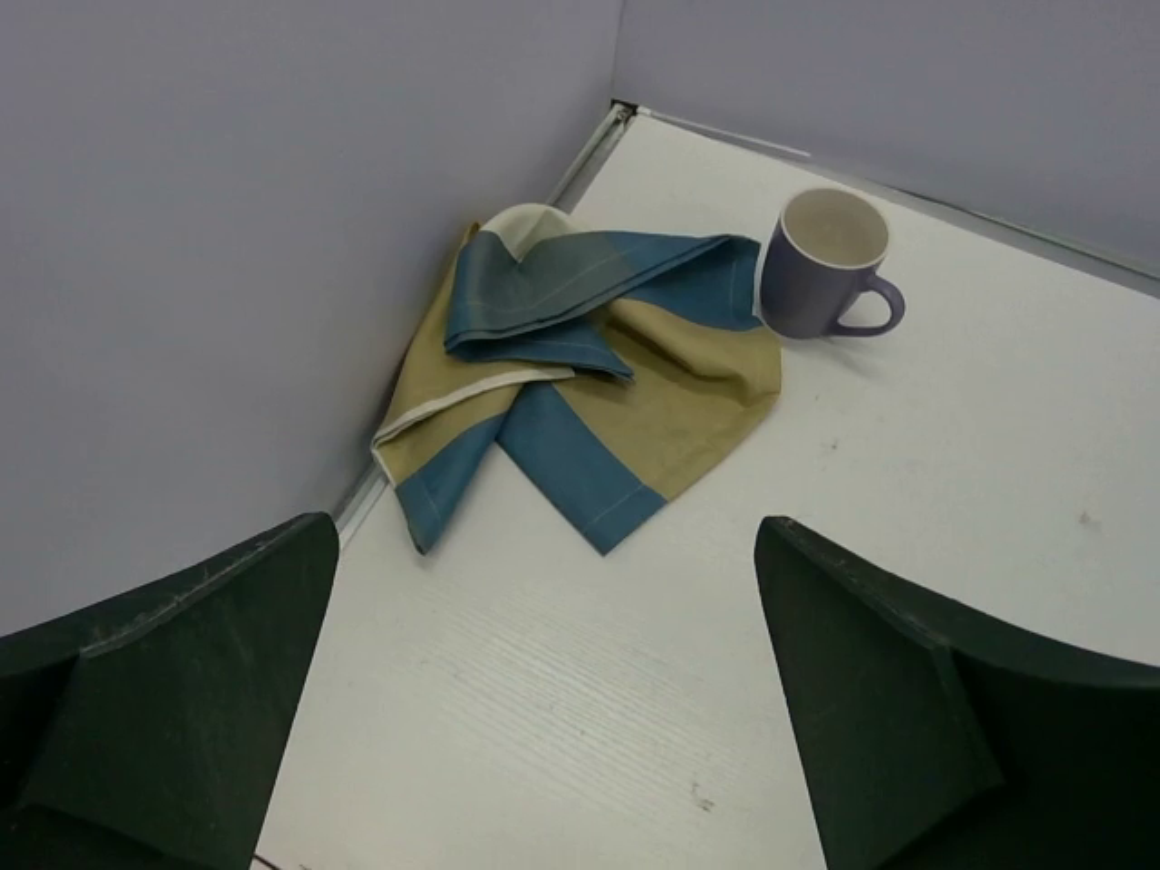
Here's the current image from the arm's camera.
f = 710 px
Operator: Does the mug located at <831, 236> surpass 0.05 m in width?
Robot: yes
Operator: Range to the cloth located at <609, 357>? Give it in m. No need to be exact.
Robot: About 0.53 m.
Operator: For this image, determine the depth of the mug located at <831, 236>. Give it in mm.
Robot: 514 mm or so.
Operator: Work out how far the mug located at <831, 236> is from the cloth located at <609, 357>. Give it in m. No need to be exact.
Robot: 0.18 m or so.
